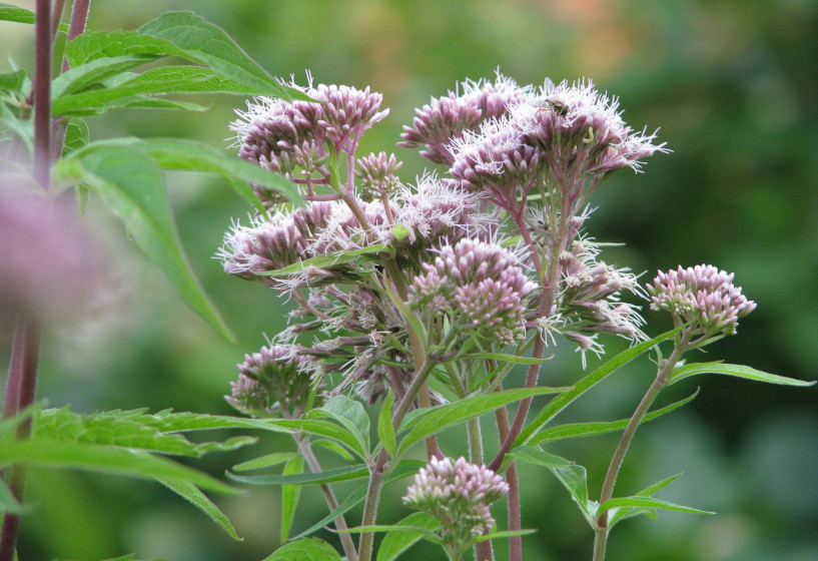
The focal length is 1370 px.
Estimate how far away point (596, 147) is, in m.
0.401
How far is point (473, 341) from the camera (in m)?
0.356
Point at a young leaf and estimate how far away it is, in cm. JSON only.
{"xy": [141, 212], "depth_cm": 26.6}
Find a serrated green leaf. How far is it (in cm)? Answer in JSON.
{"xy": [147, 87], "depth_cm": 31.8}
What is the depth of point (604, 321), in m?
0.398
